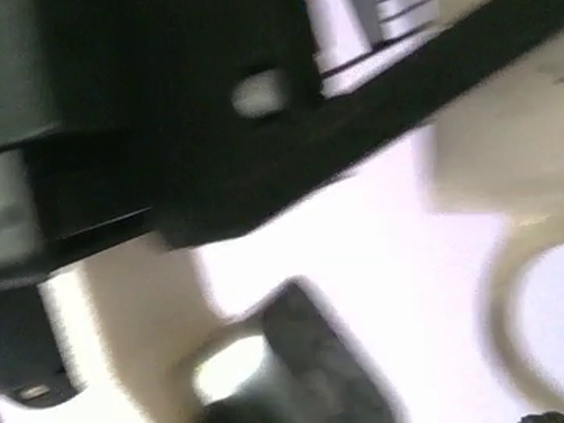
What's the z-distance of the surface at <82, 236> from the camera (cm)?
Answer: The camera is 9.7 cm from the surface at <82, 236>.
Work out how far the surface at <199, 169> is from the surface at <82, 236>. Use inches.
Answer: 0.8 in or so.
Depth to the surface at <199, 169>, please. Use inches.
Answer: 4.0 in, roughly.
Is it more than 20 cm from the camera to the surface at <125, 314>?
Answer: No.
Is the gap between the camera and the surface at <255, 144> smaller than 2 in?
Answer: No.
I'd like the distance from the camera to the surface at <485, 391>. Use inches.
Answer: Roughly 22.6 in.
